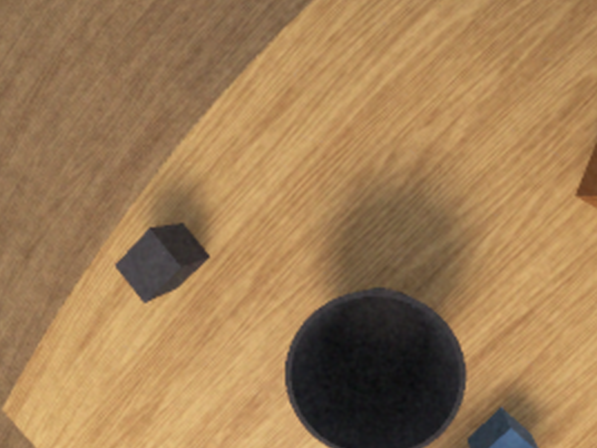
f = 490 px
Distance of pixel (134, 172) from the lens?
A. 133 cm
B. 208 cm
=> A
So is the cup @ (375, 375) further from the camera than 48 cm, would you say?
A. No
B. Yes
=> A
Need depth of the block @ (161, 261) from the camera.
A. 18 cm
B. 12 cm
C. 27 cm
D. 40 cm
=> C
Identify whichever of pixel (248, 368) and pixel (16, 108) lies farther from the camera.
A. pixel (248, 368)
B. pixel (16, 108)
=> B
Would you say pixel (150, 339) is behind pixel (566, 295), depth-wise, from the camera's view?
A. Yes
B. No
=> A
